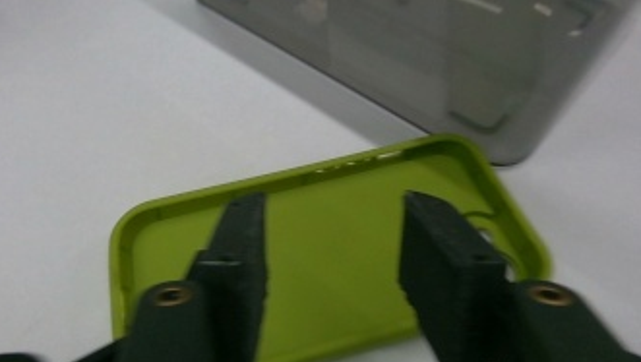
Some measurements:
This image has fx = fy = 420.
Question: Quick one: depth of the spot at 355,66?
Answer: approximately 20.6 cm

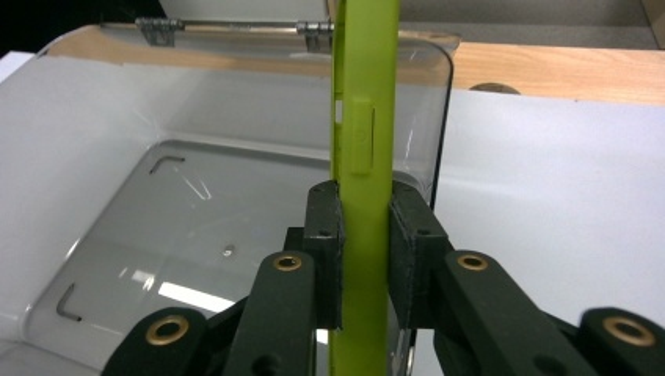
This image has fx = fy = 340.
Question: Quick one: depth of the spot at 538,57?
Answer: approximately 31.2 cm

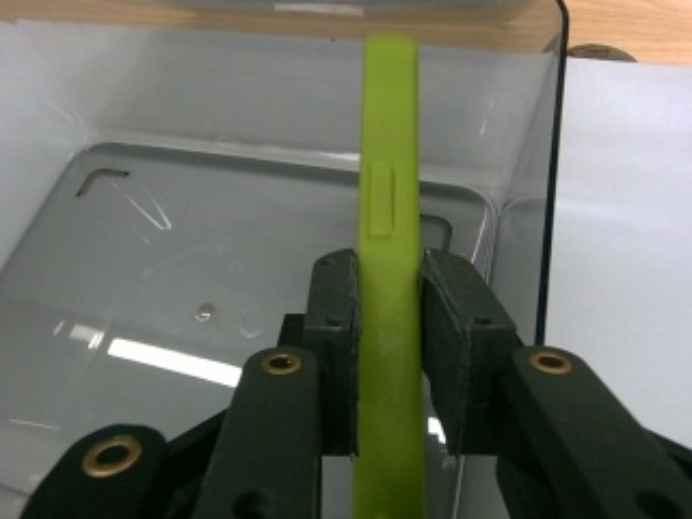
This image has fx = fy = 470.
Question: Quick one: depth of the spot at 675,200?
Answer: approximately 19.6 cm

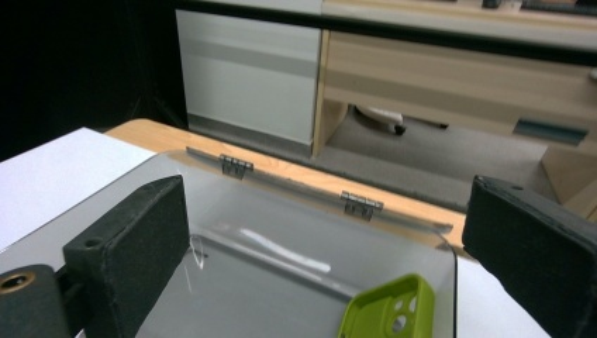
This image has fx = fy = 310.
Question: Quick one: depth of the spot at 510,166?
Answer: approximately 163.5 cm

